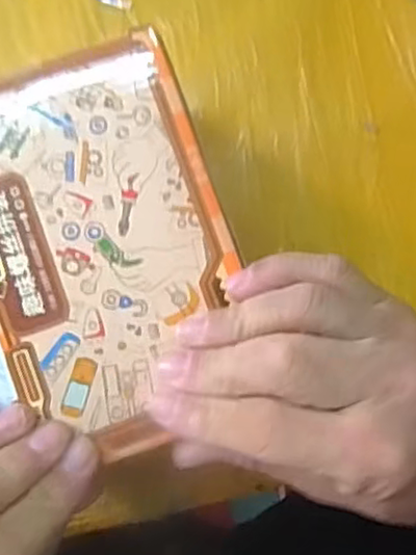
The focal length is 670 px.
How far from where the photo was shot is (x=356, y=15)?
0.38m

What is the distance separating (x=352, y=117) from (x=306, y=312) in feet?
0.58

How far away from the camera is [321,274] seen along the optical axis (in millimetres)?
254

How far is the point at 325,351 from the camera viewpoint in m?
0.23

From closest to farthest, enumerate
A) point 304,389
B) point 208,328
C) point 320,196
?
point 304,389 < point 208,328 < point 320,196

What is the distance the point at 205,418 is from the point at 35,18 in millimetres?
256

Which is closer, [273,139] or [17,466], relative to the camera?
[17,466]

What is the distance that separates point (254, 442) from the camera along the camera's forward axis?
238 millimetres

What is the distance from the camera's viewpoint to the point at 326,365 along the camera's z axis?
0.748ft

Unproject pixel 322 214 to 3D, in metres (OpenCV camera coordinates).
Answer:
(0.064, -0.035, 0.368)

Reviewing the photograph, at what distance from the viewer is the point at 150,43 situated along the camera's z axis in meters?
0.28

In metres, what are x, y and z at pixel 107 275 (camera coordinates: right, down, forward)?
(-0.038, -0.001, 0.268)

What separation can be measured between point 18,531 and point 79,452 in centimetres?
3.3

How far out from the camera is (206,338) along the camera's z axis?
0.835ft

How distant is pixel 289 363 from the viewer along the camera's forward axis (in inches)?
8.90

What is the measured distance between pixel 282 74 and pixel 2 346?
0.22 meters

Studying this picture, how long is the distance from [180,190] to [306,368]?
9.0 cm

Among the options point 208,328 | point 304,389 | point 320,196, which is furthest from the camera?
point 320,196

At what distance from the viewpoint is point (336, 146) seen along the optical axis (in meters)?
0.37

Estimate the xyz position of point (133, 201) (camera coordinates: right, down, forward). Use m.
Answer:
(-0.029, -0.031, 0.270)

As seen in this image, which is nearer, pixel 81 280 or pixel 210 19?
pixel 81 280

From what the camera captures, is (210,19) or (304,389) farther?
(210,19)

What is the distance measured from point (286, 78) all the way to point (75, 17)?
123 millimetres
